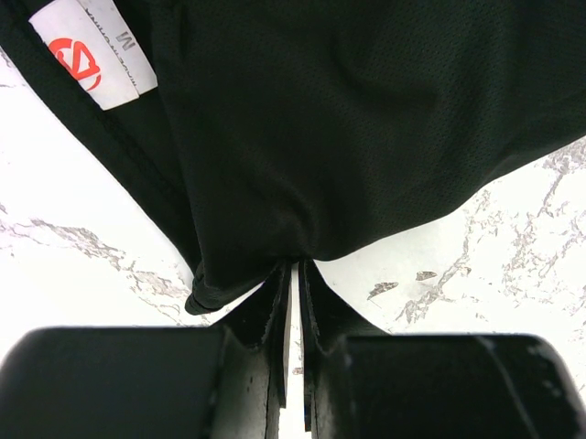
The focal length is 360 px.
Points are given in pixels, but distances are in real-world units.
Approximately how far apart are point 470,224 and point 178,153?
0.118 meters

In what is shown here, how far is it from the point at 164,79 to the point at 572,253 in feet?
0.598

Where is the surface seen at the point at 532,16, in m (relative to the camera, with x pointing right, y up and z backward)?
(0.068, 0.059, -0.102)

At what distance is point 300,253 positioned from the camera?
0.146 m

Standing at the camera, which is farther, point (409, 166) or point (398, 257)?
point (398, 257)

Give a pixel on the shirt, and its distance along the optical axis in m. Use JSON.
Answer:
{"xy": [366, 120], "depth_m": 0.112}

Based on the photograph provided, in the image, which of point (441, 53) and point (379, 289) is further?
point (379, 289)

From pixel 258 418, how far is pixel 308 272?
69 millimetres

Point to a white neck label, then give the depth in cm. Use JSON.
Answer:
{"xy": [92, 46], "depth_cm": 10.8}

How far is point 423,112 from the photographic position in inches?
4.36

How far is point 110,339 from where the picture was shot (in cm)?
3.4

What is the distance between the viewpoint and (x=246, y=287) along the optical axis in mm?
152

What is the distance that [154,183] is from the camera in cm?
12.6

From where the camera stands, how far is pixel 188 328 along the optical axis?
0.035m

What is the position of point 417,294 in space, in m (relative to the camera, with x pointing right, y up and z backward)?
(0.055, -0.034, -0.166)

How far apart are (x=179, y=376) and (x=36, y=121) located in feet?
0.407

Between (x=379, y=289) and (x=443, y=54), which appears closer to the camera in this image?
(x=443, y=54)

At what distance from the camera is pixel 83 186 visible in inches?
5.08

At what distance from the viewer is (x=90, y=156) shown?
0.408ft
